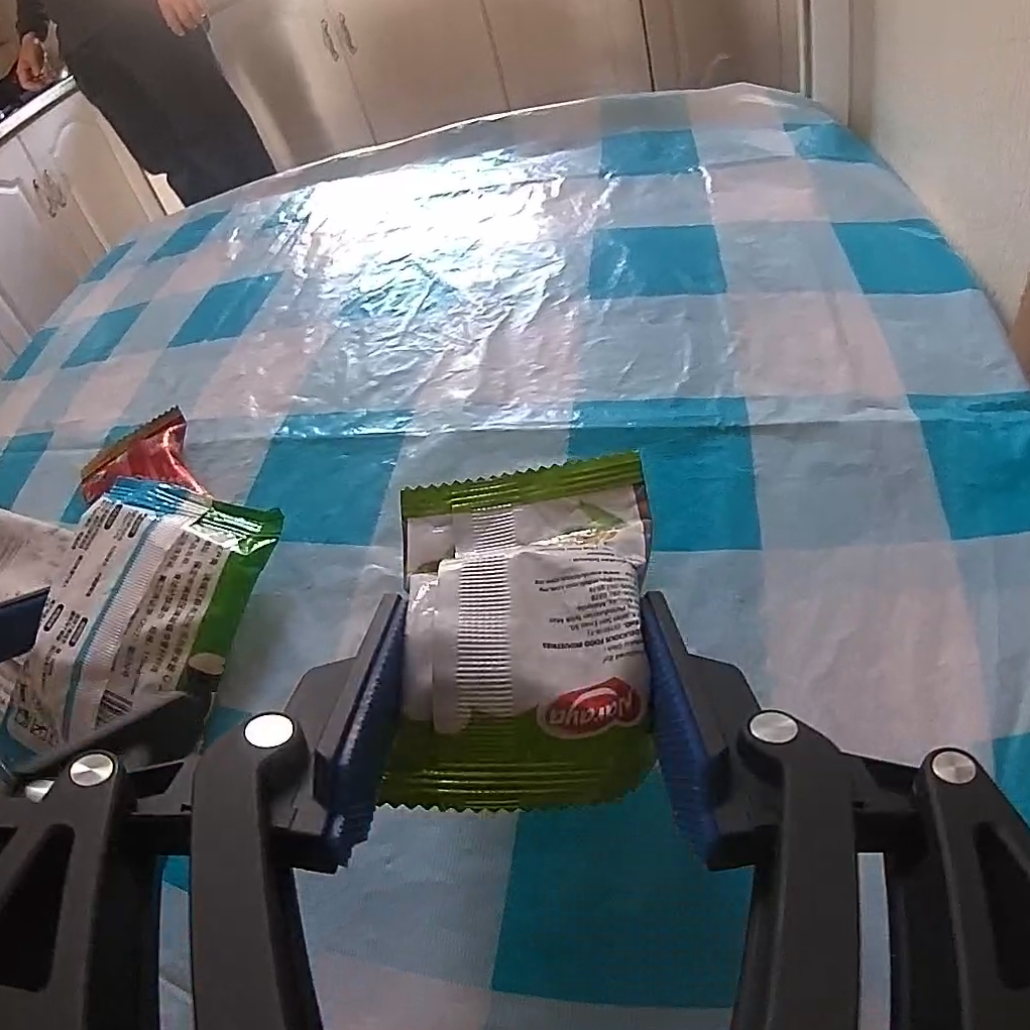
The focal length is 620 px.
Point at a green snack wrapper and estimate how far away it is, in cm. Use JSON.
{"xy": [524, 650], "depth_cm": 10.6}
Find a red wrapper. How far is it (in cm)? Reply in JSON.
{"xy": [148, 454], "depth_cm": 20.7}
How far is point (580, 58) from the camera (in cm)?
141.7
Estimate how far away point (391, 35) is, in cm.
136.4
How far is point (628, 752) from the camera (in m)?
0.098
